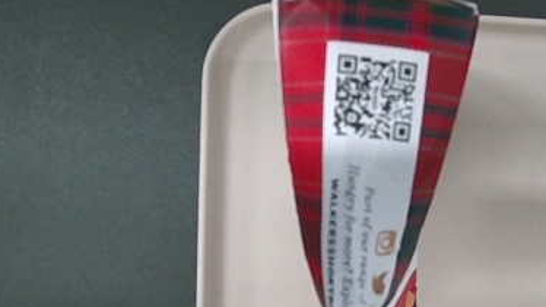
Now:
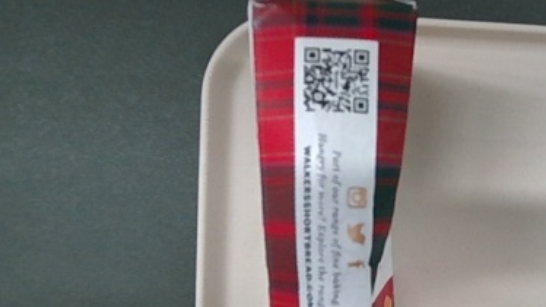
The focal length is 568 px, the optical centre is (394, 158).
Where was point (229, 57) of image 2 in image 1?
[227, 44]
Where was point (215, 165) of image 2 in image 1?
[214, 142]
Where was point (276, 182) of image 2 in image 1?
moved
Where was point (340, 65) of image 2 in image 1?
moved
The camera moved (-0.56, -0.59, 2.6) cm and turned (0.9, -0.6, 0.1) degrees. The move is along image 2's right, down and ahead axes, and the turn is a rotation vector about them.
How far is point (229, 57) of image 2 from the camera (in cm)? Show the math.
In image 1: (227, 44)
Lens distortion: small
Corrected for the turn = (227, 44) rotated by (-0.9, 0.6, -0.1) degrees = (234, 54)
Disparity in x = 234 - 229 = 5 px, too small to triangulate
Estimated depth ≈ 22.7 cm
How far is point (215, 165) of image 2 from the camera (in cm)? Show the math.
In image 1: (214, 142)
Lens distortion: small
Corrected for the turn = (214, 142) rotated by (-0.9, 0.6, -0.1) degrees = (221, 151)
Disparity in y = 151 - 165 = -14 px
Pixels from centre = 151 - 158 = -7 px
Depth = (focal length · move down - pixels from centre · move ahead) / disparity = (568 · (-0.59) - (-7) · 2.6) / (-14) = (-335.12 - (-18.2)) / (-14) = -316.92 / (-14) = 22.6 cm
